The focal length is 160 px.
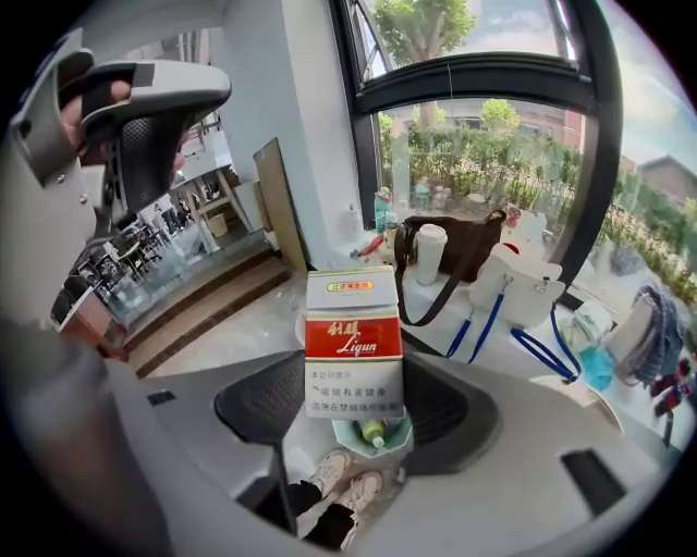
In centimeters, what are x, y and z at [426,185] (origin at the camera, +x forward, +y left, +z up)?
(75.1, -37.5, 45.8)

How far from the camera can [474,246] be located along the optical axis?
0.43m

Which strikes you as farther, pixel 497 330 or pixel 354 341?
pixel 497 330

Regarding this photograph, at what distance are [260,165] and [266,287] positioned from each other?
945mm

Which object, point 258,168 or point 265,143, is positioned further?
point 258,168

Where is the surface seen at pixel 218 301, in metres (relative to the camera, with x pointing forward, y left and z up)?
(1.038, 1.038, -0.217)

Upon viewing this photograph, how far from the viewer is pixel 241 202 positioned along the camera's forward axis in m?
1.34

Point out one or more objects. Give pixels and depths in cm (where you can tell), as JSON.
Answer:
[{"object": "small pale-green plastic bin", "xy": [347, 440]}, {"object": "red-and-white cardboard cigarette box", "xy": [353, 342], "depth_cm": 8.9}]

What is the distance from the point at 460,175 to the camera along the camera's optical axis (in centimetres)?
57.9

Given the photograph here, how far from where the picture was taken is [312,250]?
1.08 meters

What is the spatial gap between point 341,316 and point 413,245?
17.76 inches

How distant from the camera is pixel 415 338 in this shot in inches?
27.13

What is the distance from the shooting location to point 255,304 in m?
1.11

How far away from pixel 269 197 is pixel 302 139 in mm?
772

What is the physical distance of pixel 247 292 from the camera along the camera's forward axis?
3.591ft

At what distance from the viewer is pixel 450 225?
1.661 feet

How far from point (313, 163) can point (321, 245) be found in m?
0.43

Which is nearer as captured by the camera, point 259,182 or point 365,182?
point 365,182
